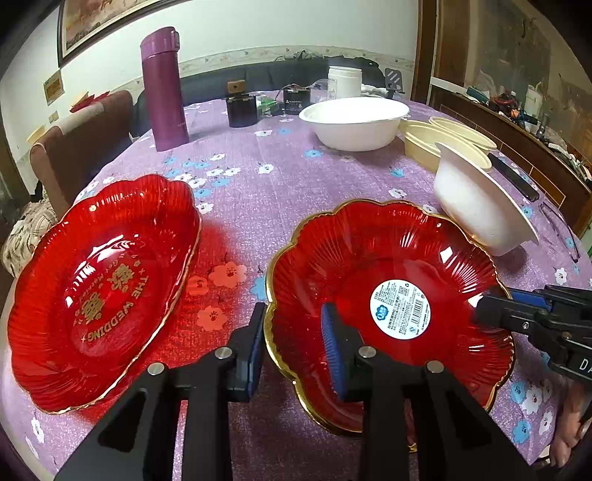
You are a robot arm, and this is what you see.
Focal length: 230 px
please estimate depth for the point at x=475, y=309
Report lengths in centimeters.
The depth is 11.3 cm.
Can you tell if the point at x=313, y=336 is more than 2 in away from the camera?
yep
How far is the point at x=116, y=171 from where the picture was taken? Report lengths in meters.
The camera is 0.277 m from the point at x=116, y=171.
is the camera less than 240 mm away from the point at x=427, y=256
yep
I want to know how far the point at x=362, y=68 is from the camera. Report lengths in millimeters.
It's roughly 1186 mm from the lens.
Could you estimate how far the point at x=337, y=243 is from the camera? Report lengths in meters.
I'd say 0.153 m.
